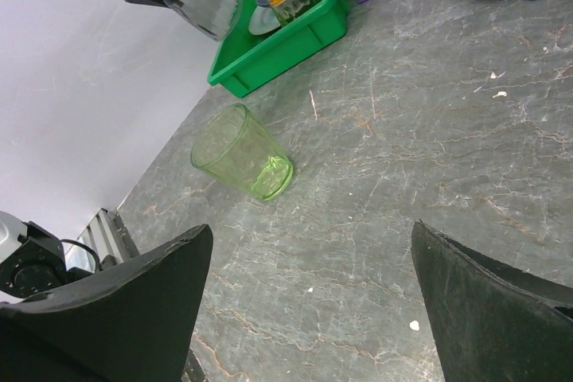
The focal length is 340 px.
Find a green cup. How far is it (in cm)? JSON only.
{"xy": [236, 153], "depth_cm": 33.6}
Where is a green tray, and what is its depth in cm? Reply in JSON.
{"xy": [255, 57], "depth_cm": 51.4}
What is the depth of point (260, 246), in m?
0.371
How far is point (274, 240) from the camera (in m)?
0.361
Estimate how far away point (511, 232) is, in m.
0.228
